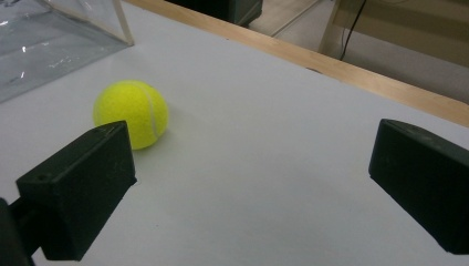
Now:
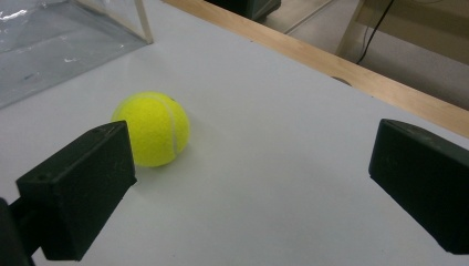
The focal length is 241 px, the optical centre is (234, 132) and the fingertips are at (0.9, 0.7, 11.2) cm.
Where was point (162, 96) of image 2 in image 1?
[140, 83]
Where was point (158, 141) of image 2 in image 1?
[138, 122]
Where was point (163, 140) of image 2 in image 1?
[142, 120]
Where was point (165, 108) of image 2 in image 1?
[143, 92]
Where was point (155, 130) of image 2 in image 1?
[134, 111]
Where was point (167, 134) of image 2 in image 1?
[146, 115]
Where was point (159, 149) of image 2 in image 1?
[139, 129]
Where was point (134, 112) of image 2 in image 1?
[114, 96]
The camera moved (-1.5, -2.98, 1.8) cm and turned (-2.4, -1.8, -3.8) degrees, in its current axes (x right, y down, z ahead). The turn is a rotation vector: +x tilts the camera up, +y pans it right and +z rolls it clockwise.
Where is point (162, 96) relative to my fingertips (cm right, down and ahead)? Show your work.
Same point in image 1: (140, 83)
Lens distortion: small
With the camera's turn undone = (140, 83) rotated by (2.4, 1.8, 3.8) degrees = (151, 67)
Disparity in y = 67 − 96 = -29 px
Pixels from centre = 67 − 132 = -65 px
Depth = (focal length × move down − pixels from centre × move ahead) ÷ disparity = (241 × (-2.98) − (-65) × 1.8) ÷ (-29) = (-718.18 − (-117)) ÷ (-29) = -601.18 ÷ (-29) = 20.7 cm
Right of the camera = (x − centre x) × depth ÷ focal length = (162 − 234) × 20.7 ÷ 241 = -6.2 cm
Down from the camera = (y − centre y) × depth ÷ focal length = (96 − 132) × 20.7 ÷ 241 = -3.1 cm
From the fingertips = (right, down, depth) − fingertips = (-6.2, -3.1, 20.7) − (0.9, 0.7, 11.2) = (-7.1, -3.8, 9.5) cm
Between the fingers? no
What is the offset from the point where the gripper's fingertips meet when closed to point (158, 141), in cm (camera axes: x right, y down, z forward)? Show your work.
Same point in image 1: (138, 122)
Lens distortion: small
With the camera's turn undone = (138, 122) rotated by (2.4, 1.8, 3.8) degrees = (148, 106)
Disparity in y = 106 − 141 = -35 px
Pixels from centre = 106 − 132 = -26 px
Depth = (focal length × move down − pixels from centre × move ahead) ÷ disparity = (241 × (-2.98) − (-26) × 1.8) ÷ (-35) = (-718.18 − (-46.8)) ÷ (-35) = -671.38 ÷ (-35) = 19.2 cm
Right of the camera = (x − centre x) × depth ÷ focal length = (158 − 234) × 19.2 ÷ 241 = -6.1 cm
Down from the camera = (y − centre y) × depth ÷ focal length = (141 − 132) × 19.2 ÷ 241 = 0.7 cm
From the fingertips = (right, down, depth) − fingertips = (-6.1, 0.7, 19.2) − (0.9, 0.7, 11.2) = (-7.0, 0.0, 8.0) cm
Between the fingers? no
